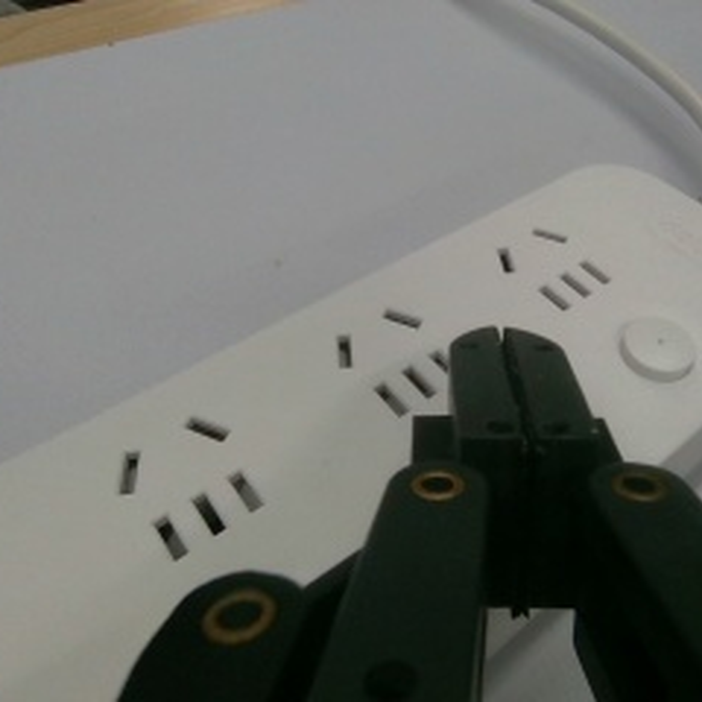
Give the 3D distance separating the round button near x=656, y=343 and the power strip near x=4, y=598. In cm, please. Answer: Around 11.5 centimeters
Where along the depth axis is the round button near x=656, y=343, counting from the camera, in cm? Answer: Around 12.2 centimeters
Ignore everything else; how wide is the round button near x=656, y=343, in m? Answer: Around 0.015 meters
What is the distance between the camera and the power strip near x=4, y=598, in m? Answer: Around 0.089 meters
